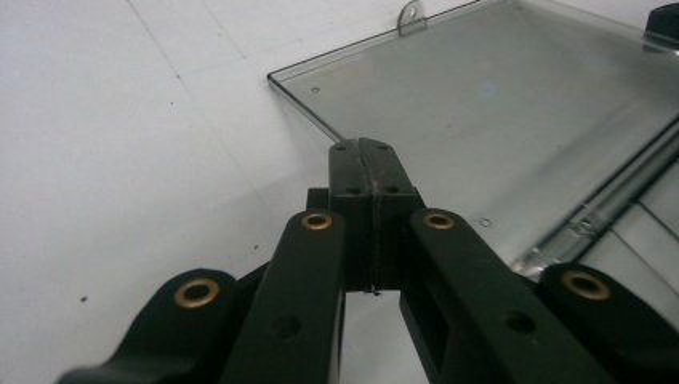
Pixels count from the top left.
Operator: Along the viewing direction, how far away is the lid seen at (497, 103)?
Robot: I'd say 17.7 centimeters.
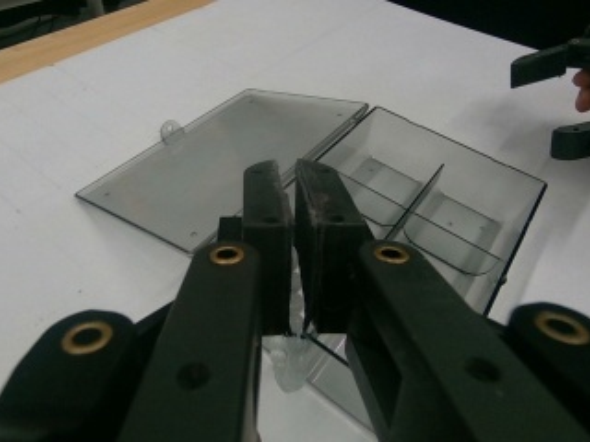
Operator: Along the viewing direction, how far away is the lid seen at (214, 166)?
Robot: I'd say 29.8 centimeters.
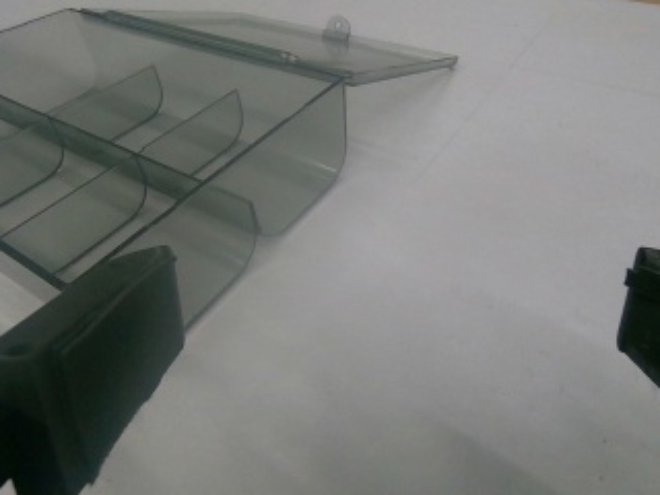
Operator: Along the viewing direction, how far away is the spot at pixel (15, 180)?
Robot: I'd say 21.6 centimeters.
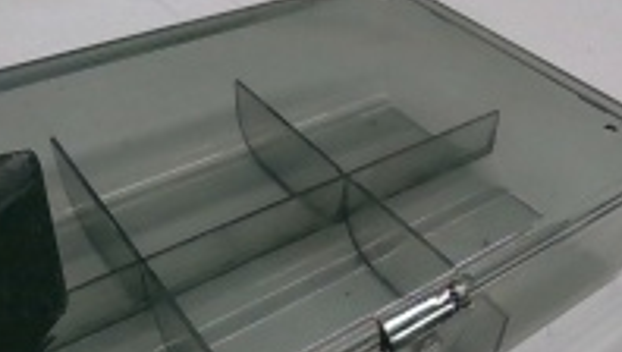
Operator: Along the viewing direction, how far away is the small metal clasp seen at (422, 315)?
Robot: I'd say 11.9 centimeters.
